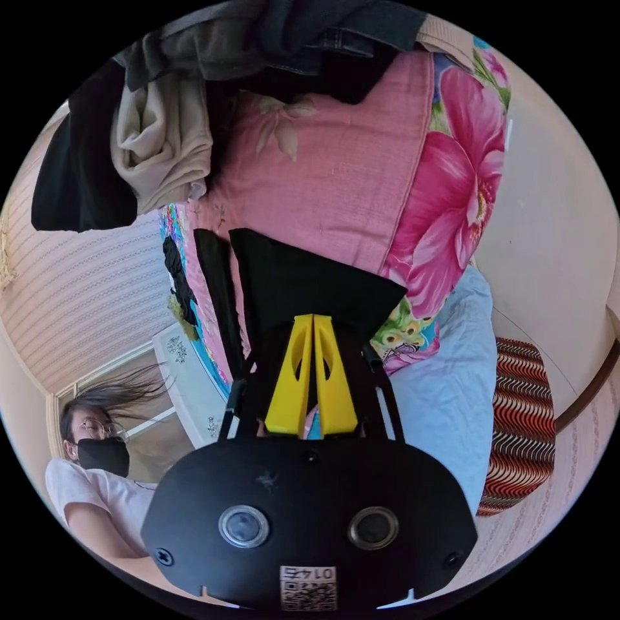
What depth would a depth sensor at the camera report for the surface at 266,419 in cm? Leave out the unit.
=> 6.1
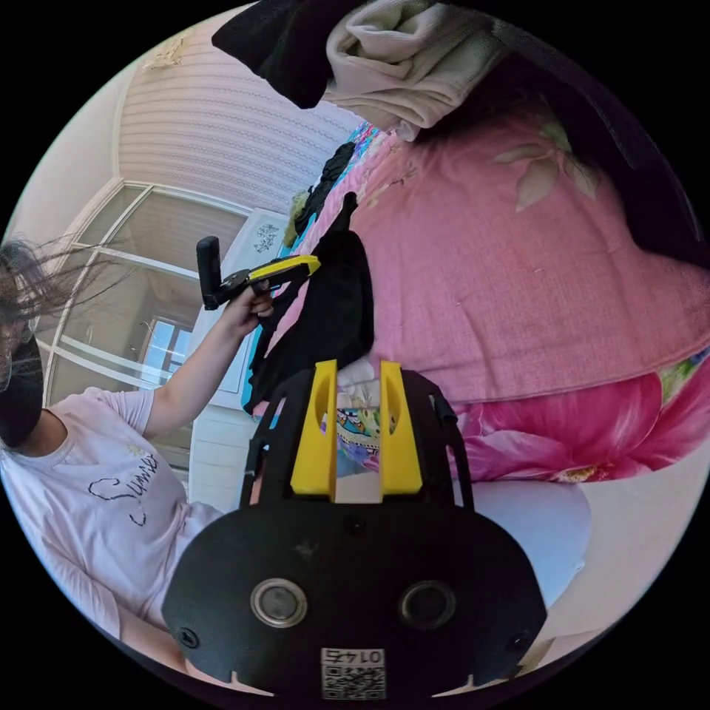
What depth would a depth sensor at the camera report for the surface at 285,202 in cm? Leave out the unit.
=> 185.3
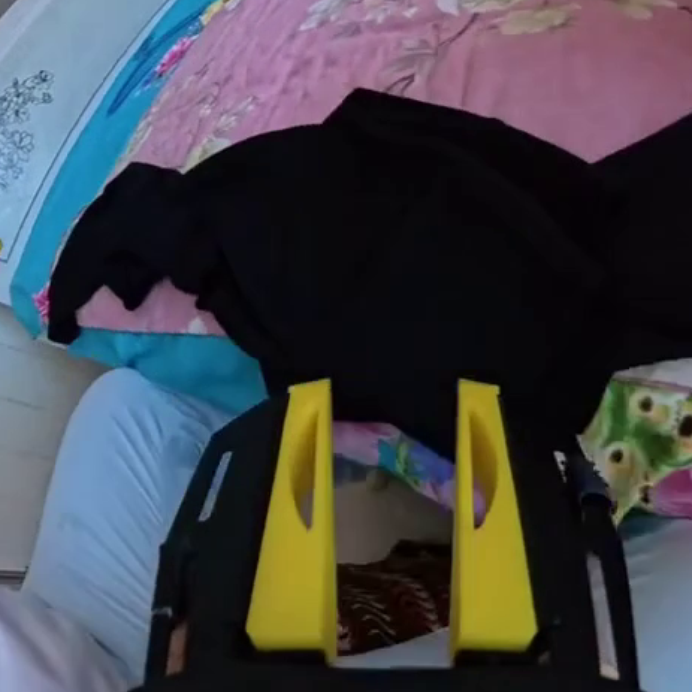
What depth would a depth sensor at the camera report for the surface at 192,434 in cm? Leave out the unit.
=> 54.2
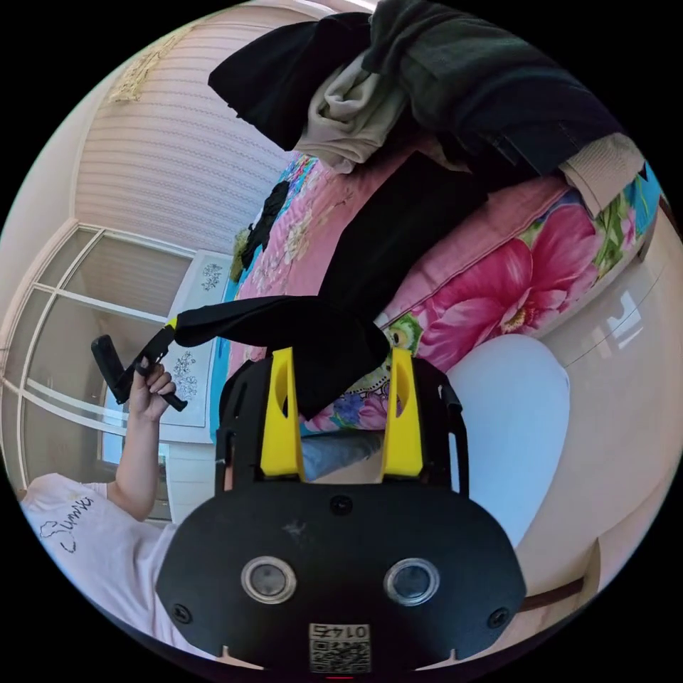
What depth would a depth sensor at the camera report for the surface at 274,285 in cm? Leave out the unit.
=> 68.0
